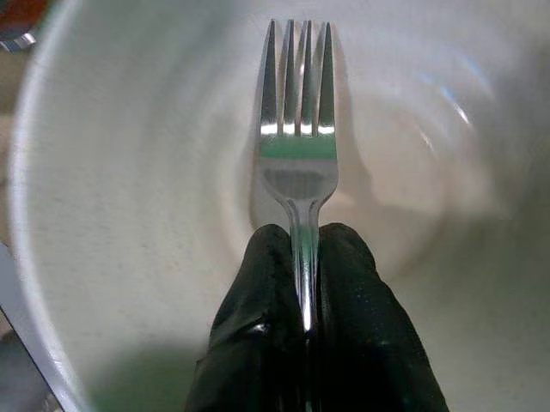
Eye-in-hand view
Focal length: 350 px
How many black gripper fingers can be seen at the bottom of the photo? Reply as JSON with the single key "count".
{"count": 2}
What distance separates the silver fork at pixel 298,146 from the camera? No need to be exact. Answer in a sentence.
The scene depth at the silver fork at pixel 298,146 is 12 centimetres.
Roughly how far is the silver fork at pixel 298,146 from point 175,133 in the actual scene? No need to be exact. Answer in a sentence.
The vector from the silver fork at pixel 298,146 to point 175,133 has a length of 4 centimetres.
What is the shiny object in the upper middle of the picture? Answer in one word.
Fork
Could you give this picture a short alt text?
Black gripper holding a fork over a round basin
